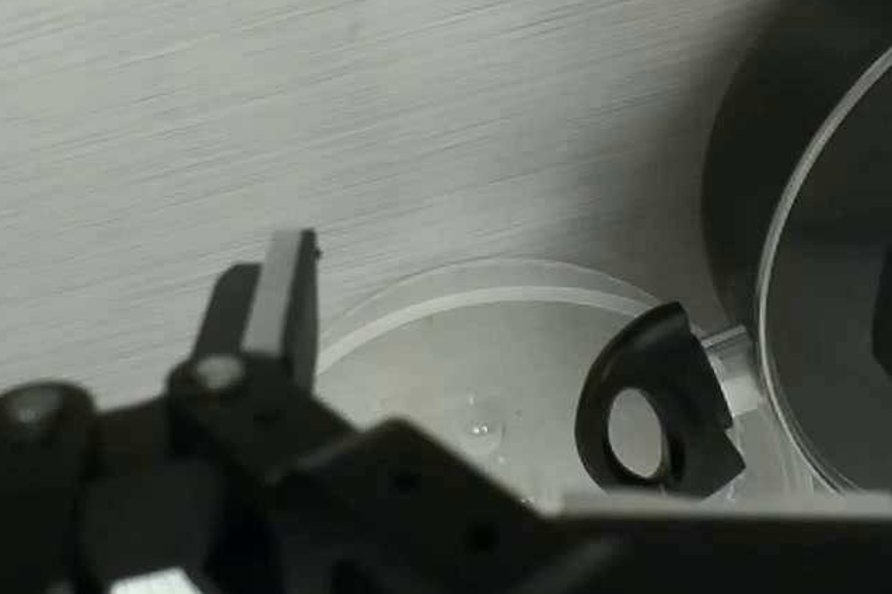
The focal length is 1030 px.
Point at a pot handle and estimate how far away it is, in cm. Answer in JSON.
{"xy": [651, 363], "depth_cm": 36.5}
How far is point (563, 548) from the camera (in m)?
0.084
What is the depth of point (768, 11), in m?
0.420
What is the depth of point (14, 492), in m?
0.096
